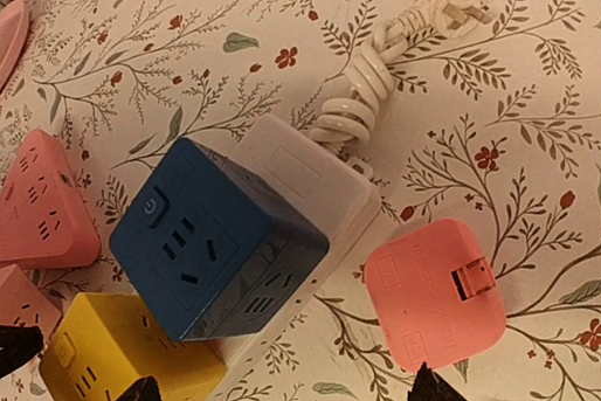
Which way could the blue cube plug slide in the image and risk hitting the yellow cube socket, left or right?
left
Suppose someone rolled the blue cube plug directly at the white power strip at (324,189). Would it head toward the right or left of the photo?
right
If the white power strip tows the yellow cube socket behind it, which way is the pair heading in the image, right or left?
right
